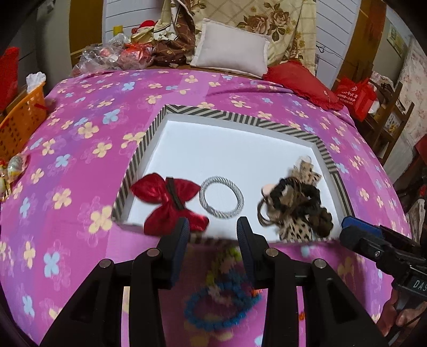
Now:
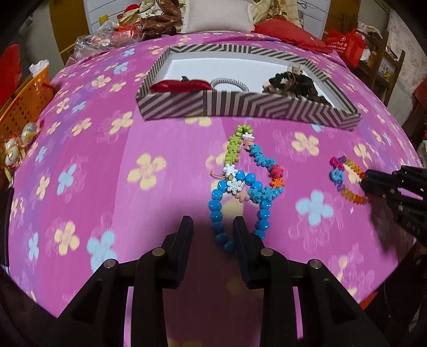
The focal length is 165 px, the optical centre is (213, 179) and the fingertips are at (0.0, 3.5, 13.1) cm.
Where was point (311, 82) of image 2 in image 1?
[317, 195]
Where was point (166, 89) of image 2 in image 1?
[147, 199]
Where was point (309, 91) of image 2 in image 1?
[313, 208]
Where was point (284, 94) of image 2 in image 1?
[282, 220]
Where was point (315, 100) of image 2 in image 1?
[314, 222]
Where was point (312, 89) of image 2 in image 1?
[317, 203]
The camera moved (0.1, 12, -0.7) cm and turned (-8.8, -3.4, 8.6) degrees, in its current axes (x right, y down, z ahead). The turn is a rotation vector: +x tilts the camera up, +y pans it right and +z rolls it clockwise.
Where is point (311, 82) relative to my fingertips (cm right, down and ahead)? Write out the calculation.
In image 1: (317, 195)
Lens distortion: too large to triangulate
Depth by eye ≈ 18.9 cm
Right of the camera ≈ 15.2 cm
Down from the camera ≈ -15.1 cm
Offset = (right, down, depth) − fingertips = (15.2, -15.1, 18.9) − (0.0, 3.5, 13.1) = (15.2, -18.6, 5.8) cm
Would the fingertips close on that exact spot? no
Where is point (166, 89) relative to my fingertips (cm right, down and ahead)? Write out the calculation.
In image 1: (147, 199)
Lens distortion: too large to triangulate
Depth by eye ≈ 18.4 cm
Right of the camera ≈ -6.2 cm
Down from the camera ≈ -11.7 cm
Offset = (right, down, depth) − fingertips = (-6.2, -11.7, 18.4) − (0.0, 3.5, 13.1) = (-6.2, -15.2, 5.3) cm
Would the fingertips close on that exact spot? no
